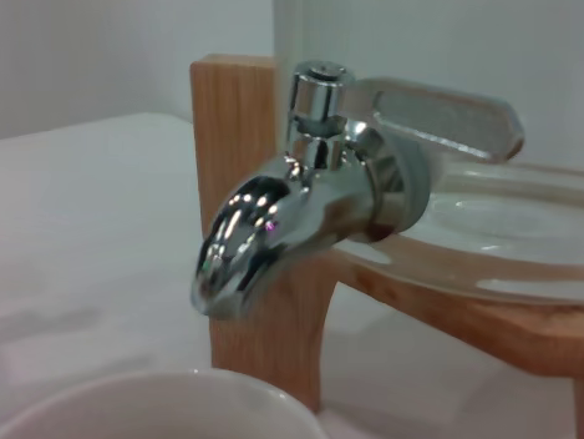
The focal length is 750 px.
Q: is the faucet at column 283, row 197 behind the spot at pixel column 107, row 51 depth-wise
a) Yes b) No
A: b) No
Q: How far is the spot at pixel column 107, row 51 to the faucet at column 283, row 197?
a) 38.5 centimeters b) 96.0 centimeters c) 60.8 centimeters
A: c) 60.8 centimeters
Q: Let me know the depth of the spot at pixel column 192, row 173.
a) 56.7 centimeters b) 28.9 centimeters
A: a) 56.7 centimeters
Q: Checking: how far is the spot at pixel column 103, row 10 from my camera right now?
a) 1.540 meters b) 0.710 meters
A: b) 0.710 meters
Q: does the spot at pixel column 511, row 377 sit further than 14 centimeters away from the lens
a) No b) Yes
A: b) Yes
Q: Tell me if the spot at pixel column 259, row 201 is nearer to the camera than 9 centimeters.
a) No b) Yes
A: a) No
